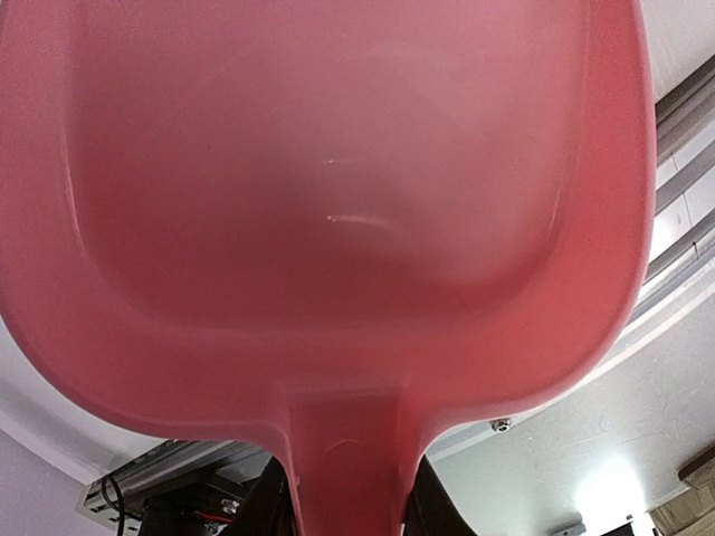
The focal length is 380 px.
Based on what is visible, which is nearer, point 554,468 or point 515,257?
point 515,257

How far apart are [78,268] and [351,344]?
66 millimetres

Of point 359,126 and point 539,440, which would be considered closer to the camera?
point 359,126

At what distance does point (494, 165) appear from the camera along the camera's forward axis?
0.08 meters

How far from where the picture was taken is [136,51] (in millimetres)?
66

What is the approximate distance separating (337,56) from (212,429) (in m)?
0.08

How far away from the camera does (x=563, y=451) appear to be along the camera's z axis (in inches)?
7.71

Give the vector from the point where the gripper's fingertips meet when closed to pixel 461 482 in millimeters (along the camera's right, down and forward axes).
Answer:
(76, 94, 121)

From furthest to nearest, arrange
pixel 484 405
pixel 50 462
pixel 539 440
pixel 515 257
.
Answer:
1. pixel 50 462
2. pixel 539 440
3. pixel 515 257
4. pixel 484 405

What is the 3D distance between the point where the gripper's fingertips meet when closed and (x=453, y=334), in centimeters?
4.4

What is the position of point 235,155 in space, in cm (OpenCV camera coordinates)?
(-2.3, -2.2, 7.5)

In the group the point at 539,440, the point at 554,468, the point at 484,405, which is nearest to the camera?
the point at 484,405

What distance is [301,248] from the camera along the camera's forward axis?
0.08m

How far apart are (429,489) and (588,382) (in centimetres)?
13.5

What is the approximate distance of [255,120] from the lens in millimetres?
73

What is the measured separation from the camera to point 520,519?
0.28m

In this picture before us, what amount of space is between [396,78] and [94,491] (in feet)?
1.66

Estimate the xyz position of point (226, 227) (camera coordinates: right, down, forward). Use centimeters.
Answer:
(-2.6, -0.7, 7.9)

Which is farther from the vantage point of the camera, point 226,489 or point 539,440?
point 226,489

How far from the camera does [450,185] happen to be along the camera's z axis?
3.23 inches

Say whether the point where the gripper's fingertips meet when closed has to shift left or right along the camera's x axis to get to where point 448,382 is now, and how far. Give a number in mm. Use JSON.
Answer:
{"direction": "right", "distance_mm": 21}

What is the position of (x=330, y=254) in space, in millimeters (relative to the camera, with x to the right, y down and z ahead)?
(-4, -2, 83)

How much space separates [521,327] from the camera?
83 mm

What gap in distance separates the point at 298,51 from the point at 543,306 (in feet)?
0.26

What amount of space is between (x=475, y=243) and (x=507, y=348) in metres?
0.03

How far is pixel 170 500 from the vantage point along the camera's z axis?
244mm

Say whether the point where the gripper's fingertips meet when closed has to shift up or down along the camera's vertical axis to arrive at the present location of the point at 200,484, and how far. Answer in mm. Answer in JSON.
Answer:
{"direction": "down", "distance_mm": 105}
